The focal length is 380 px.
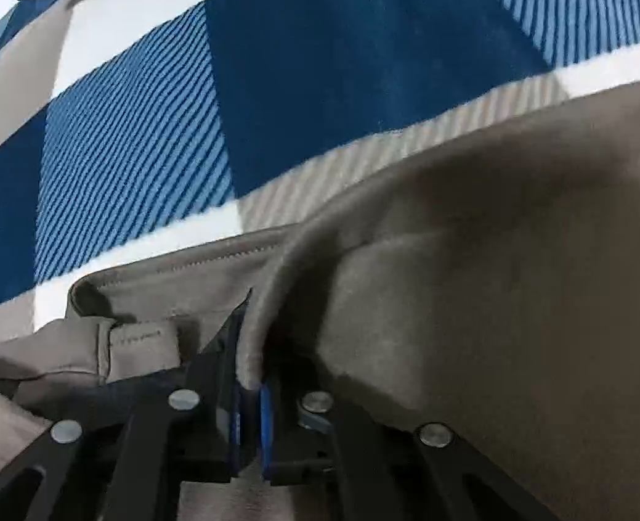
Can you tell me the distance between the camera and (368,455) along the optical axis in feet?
0.218

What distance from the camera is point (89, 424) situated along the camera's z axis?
2.50 inches

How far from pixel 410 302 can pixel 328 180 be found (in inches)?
1.92

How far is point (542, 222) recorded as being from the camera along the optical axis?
0.105 meters

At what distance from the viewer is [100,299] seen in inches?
5.22

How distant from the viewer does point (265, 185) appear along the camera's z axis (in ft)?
0.432

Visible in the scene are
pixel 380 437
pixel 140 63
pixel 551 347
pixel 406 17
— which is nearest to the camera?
pixel 380 437

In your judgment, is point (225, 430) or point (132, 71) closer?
point (225, 430)

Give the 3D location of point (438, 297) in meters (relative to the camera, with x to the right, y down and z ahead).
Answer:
(0.036, 0.011, 0.110)

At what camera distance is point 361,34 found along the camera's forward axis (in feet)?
0.436

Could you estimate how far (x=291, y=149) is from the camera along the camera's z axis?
0.132 metres

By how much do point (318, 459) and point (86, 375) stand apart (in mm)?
108

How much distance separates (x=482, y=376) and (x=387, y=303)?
38 mm

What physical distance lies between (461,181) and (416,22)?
0.079 meters

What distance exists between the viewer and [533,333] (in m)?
0.102

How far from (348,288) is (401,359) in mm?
27

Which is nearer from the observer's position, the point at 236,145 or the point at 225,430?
the point at 225,430

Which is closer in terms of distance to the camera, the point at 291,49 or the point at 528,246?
the point at 528,246

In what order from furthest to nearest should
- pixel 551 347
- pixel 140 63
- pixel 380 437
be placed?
pixel 140 63 > pixel 551 347 > pixel 380 437

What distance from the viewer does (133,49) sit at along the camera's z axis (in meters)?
0.169

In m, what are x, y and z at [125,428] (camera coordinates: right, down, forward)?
(-0.038, 0.035, 0.064)

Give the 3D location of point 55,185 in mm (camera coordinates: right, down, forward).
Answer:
(-140, -38, 162)

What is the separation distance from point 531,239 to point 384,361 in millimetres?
59
